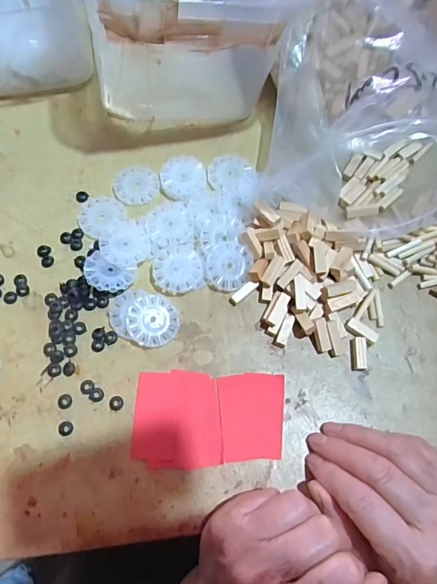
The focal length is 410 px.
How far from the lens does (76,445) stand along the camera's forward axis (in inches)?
11.27

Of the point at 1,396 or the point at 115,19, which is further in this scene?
the point at 1,396

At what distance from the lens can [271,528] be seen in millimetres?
234

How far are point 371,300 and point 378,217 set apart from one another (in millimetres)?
77

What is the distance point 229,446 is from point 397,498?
11.1 centimetres

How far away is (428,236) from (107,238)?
0.27 m

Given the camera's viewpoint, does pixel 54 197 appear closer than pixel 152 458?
No

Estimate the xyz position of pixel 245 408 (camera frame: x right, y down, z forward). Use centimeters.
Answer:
(2.0, 8.6, 30.1)

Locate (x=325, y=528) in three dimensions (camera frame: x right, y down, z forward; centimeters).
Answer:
(6.0, 13.3, 23.0)

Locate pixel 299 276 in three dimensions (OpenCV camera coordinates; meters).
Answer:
(0.063, -0.012, 0.317)

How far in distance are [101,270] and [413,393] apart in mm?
258

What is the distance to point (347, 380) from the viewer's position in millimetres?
311

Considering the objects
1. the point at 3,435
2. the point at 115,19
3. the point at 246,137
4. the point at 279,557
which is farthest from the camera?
the point at 246,137

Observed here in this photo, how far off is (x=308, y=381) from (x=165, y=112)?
281mm

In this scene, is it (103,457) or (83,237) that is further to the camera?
(83,237)

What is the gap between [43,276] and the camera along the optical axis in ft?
1.08

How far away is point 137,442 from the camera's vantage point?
0.29 meters

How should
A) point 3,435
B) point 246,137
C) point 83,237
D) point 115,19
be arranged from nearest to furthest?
point 115,19 < point 3,435 < point 83,237 < point 246,137

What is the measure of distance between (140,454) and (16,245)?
0.650 feet

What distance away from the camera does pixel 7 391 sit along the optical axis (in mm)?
298

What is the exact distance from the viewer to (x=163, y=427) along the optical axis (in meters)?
0.29

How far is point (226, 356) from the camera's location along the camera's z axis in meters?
0.31

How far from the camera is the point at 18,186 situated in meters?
0.36
